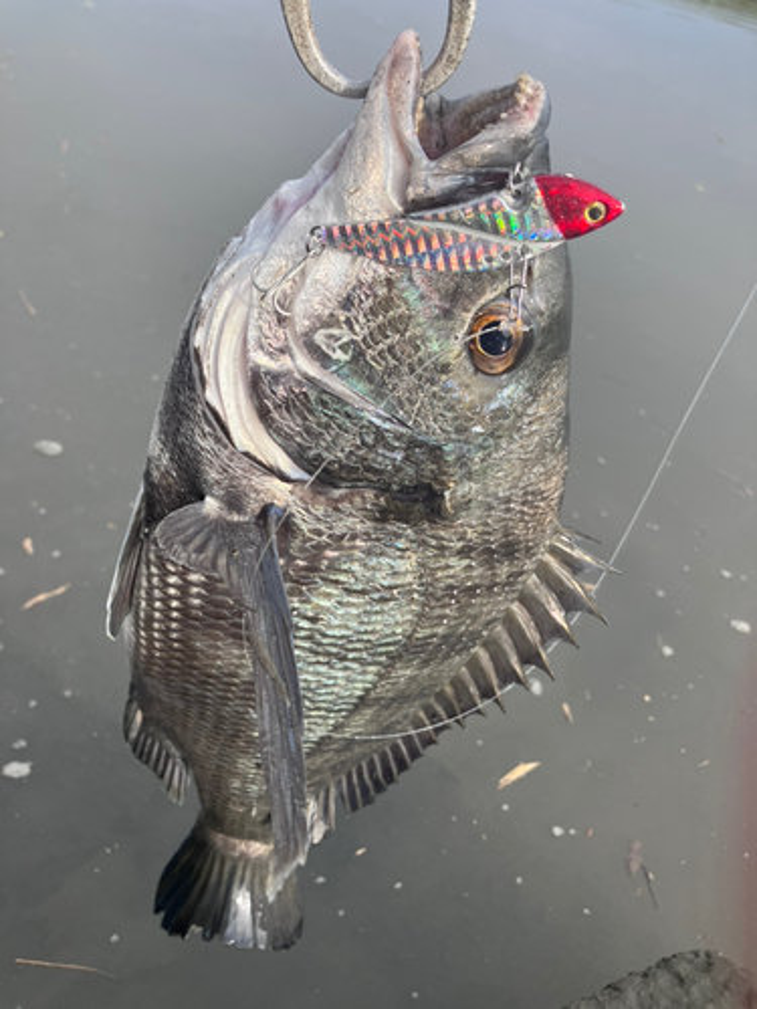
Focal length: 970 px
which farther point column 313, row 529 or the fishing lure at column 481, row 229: point column 313, row 529
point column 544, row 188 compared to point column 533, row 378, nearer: point column 544, row 188
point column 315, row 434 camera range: 26 centimetres
